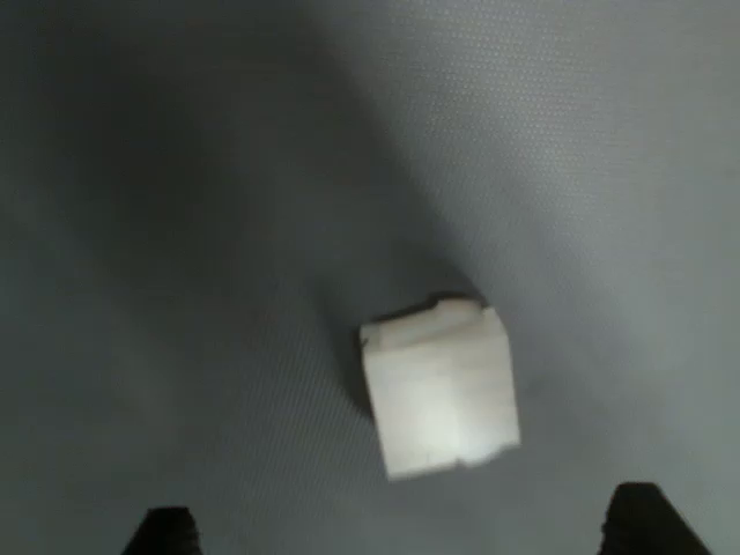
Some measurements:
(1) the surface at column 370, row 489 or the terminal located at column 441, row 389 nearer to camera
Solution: the terminal located at column 441, row 389
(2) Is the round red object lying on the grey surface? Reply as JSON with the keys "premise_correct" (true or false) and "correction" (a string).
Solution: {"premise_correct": false, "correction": "The object on the grey surface is white and blocky, not round and red."}
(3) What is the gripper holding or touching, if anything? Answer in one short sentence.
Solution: The gripper isn't holding anything, and its two dark fingertips are apart.
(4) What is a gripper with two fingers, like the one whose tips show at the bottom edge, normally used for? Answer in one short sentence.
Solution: It is normally used to grasp, pick up and move objects.
